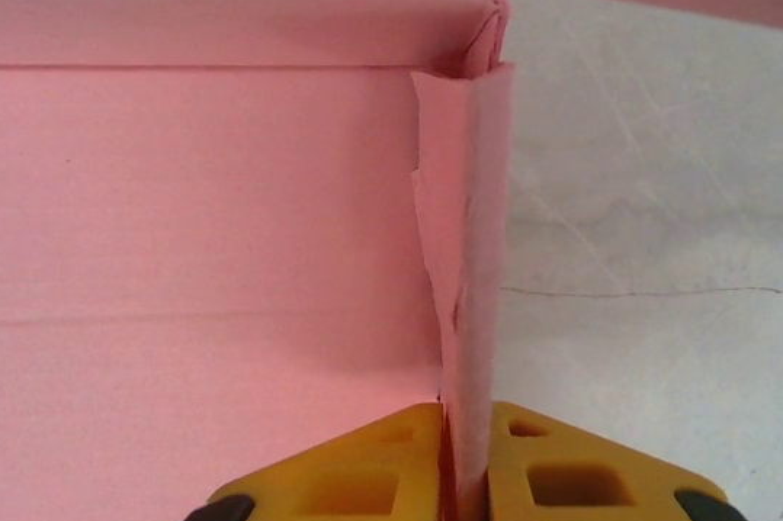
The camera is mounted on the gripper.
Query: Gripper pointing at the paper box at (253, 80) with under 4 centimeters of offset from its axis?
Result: no
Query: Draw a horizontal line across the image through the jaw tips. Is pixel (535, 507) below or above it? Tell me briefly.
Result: Pixel (535, 507) appears below the jaw tips in the image.
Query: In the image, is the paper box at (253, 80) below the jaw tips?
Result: No.
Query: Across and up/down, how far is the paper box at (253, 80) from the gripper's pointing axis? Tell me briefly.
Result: Move 3.3 centimeters left and 5.2 centimeters up.
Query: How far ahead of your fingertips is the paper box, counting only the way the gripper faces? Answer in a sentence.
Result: Measured along the approach axis, the fingertips are short of the paper box by 2.2 centimeters.
